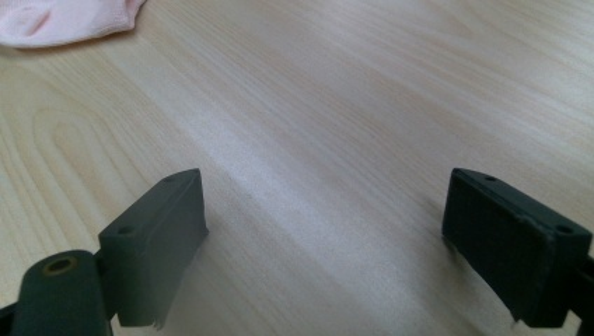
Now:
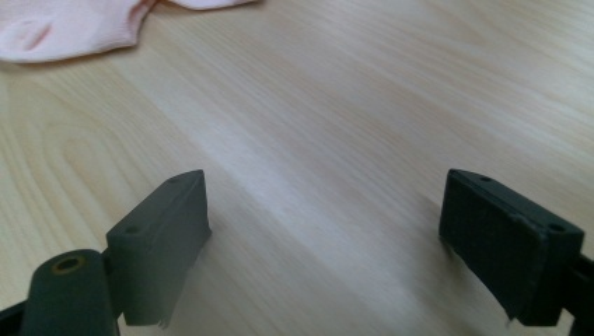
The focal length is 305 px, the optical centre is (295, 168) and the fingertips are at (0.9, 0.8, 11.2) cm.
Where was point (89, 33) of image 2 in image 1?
[88, 19]
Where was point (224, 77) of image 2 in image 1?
[213, 66]
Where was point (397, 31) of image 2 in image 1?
[386, 23]
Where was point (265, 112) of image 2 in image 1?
[251, 100]
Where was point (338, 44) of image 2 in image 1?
[326, 34]
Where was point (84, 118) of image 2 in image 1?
[75, 103]
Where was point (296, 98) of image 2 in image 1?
[282, 87]
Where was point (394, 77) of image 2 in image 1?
[381, 68]
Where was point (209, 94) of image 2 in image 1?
[197, 82]
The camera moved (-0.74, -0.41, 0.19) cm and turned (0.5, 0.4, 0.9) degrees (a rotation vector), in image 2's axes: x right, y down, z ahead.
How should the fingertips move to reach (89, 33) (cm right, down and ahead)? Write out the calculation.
In image 1: (88, 19)
Lens distortion: small
Without the rotation = (88, 19) rotated by (-0.5, -0.4, -0.9) degrees = (83, 25)
Disparity in y = 25 - 33 = -8 px, too small to triangulate
Estimated depth ~ 15.2 cm
Right of the camera ~ -10.4 cm
Down from the camera ~ -6.8 cm
Offset = (right, down, depth) - fingertips = (-10.4, -6.8, 15.2) - (0.9, 0.8, 11.2) = (-11.3, -7.6, 4.0) cm
Is that point where the fingertips would close? no
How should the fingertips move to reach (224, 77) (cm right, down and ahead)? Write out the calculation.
In image 1: (213, 66)
Lens distortion: small
Without the rotation = (213, 66) rotated by (-0.5, -0.4, -0.9) degrees = (209, 70)
Disparity in x = 209 - 224 = -15 px
Pixels from centre = 209 - 295 = -86 px
Depth = (focal length * move right - pixels from centre * move ahead) / disparity = (305 * (-0.74) - (-86) * 0.19) / (-15) = (-225.7 - (-16.34)) / (-15) = -209.36 / (-15) = 14.0 cm
Right of the camera = (x - centre x) * depth / focal length = (224 - 295) * 14.0 / 305 = -3.3 cm
Down from the camera = (y - centre y) * depth / focal length = (77 - 168) * 14.0 / 305 = -4.2 cm
Offset = (right, down, depth) - fingertips = (-3.3, -4.2, 14.0) - (0.9, 0.8, 11.2) = (-4.2, -5.0, 2.8) cm
Is that point where the fingertips would close? no
